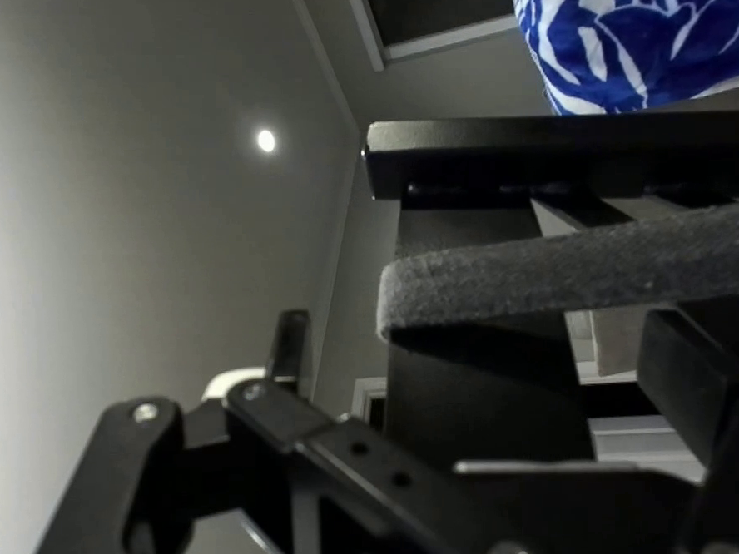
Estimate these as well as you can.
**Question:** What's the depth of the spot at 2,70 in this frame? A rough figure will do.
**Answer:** About 205 cm from the camera.

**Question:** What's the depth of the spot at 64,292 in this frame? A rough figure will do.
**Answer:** About 216 cm from the camera.

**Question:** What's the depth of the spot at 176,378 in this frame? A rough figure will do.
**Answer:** About 266 cm from the camera.

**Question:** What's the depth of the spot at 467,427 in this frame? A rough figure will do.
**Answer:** About 15 cm from the camera.

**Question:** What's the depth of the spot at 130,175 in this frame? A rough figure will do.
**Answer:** About 256 cm from the camera.

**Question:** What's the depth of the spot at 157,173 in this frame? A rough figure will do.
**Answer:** About 274 cm from the camera.

